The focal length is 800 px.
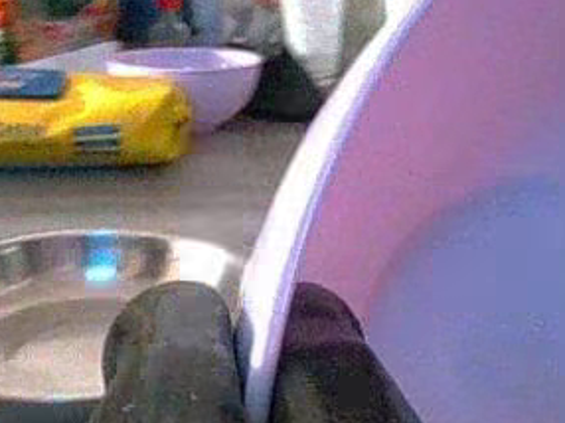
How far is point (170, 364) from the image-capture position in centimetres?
6.9

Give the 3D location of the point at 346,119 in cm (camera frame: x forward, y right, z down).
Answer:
(8.1, 0.6, -0.9)

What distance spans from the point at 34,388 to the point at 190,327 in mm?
234

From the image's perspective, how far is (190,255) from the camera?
0.354 meters

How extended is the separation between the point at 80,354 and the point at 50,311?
1.47 inches

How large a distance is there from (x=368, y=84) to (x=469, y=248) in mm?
58

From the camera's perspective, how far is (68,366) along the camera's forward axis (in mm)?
304

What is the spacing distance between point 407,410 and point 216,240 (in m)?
0.390

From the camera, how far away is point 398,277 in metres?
0.127

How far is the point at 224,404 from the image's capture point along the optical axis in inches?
2.60

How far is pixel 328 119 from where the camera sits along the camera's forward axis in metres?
0.083

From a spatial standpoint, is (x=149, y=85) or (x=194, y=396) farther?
(x=149, y=85)

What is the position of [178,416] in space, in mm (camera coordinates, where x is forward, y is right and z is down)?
(63, -8, 17)

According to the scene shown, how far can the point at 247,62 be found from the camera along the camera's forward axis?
73.5 centimetres

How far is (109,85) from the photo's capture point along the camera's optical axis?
1.898 feet

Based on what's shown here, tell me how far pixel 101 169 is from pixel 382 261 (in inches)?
19.02

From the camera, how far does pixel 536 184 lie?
5.29 inches

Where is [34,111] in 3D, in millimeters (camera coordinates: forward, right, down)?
(548, -173, -70)
